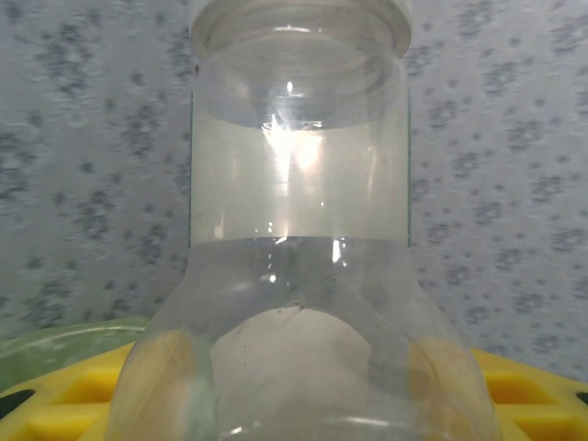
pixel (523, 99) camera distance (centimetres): 49.0
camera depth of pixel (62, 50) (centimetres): 24.9
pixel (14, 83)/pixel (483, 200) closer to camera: pixel (14, 83)
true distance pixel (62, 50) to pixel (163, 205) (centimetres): 17.8
